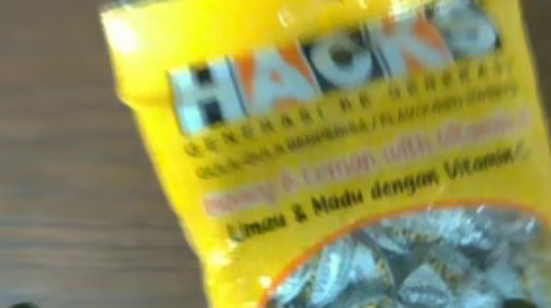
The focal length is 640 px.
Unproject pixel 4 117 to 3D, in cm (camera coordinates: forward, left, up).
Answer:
(18.3, 7.9, 1.1)

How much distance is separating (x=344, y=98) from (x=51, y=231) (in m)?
0.092

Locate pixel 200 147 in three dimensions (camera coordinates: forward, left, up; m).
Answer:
(0.168, 0.020, 0.002)

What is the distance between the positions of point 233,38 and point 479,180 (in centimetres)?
7.7

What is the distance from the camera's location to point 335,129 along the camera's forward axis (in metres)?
0.170

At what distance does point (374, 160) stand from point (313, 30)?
0.130ft

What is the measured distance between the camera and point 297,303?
0.540ft

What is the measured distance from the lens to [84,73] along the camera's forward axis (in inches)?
7.37

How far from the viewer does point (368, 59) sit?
0.175 m

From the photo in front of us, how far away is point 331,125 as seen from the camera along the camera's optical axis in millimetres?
170

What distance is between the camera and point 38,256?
182mm

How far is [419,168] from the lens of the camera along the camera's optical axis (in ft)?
0.560

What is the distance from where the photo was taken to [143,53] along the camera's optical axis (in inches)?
6.74

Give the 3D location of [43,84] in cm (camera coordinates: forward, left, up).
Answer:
(18.5, 6.9, 2.1)

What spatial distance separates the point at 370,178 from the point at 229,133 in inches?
1.54

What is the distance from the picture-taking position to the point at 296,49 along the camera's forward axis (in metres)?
0.173

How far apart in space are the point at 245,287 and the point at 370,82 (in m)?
0.064

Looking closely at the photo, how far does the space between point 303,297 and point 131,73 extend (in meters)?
0.076
